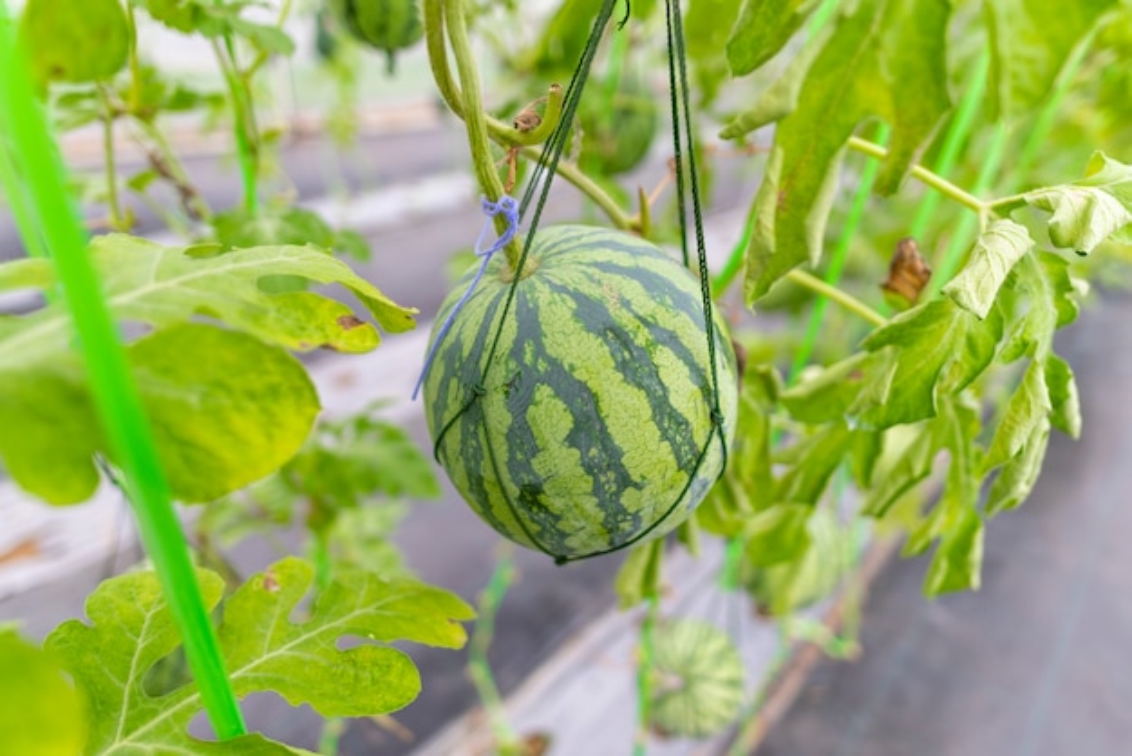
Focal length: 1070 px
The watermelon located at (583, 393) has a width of 6.8 inches.
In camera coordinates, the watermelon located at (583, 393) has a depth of 22.9 inches.
